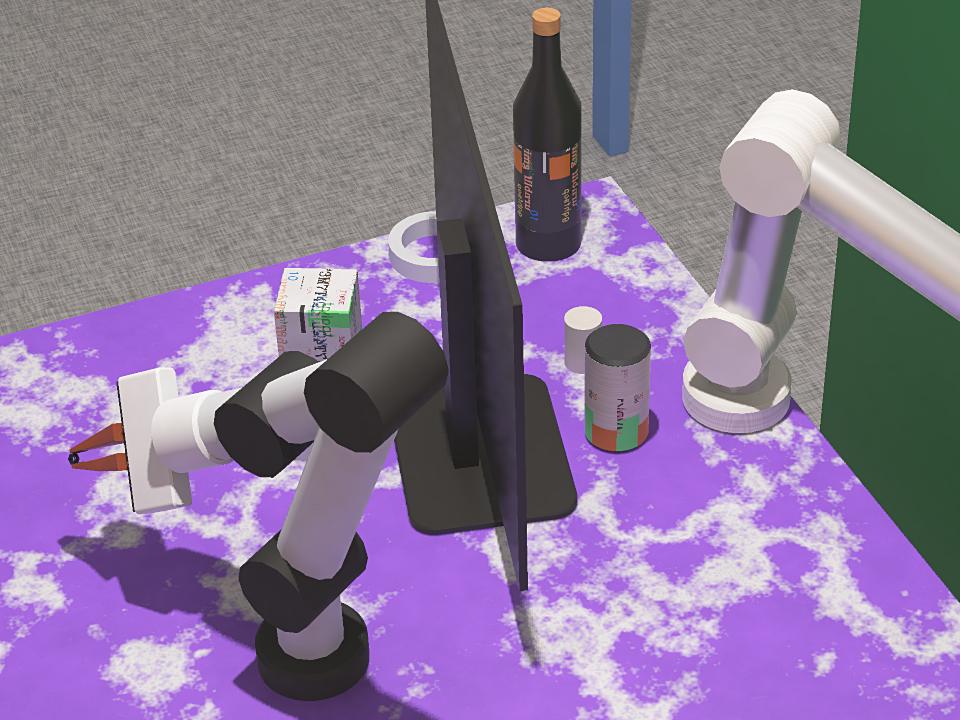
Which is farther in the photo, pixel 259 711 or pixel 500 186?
pixel 500 186

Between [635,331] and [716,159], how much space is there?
1757mm

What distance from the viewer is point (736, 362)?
2.17 metres

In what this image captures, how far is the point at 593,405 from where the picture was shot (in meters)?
2.18

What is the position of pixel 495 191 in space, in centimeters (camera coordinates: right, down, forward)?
(2.7, -29.8, 381.4)

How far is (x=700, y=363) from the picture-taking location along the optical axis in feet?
7.21

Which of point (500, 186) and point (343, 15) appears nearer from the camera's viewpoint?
point (500, 186)

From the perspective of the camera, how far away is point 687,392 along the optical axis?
223.7 centimetres

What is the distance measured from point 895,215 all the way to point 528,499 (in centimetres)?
45.8

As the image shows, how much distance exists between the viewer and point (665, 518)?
213.3 cm

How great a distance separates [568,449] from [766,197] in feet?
1.17

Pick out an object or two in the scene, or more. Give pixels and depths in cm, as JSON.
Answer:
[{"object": "monitor", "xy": [478, 357], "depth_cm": 207.6}, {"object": "cylinder", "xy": [577, 334], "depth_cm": 227.5}]

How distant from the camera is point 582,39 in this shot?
4202mm

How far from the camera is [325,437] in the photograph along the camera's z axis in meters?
1.74

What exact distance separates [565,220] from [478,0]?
1981mm

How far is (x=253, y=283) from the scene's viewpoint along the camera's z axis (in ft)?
8.03

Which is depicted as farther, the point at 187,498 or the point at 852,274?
the point at 852,274

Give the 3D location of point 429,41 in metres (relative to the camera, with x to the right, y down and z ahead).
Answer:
(-0.051, -0.323, 2.185)
